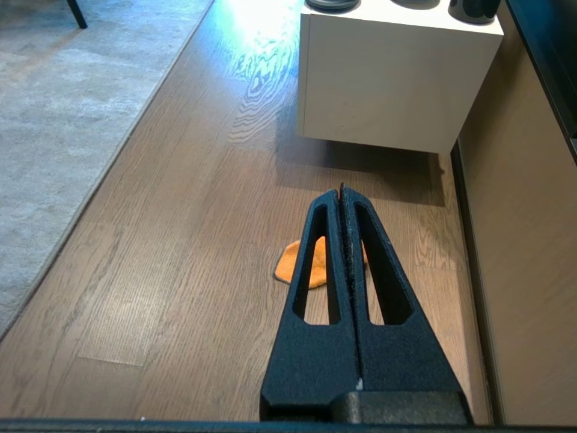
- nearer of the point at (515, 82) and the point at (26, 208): point at (515, 82)
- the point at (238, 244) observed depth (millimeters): 875
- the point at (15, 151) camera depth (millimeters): 1033
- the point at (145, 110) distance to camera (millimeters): 1156
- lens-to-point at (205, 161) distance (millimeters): 1034
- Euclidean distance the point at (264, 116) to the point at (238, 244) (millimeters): 458
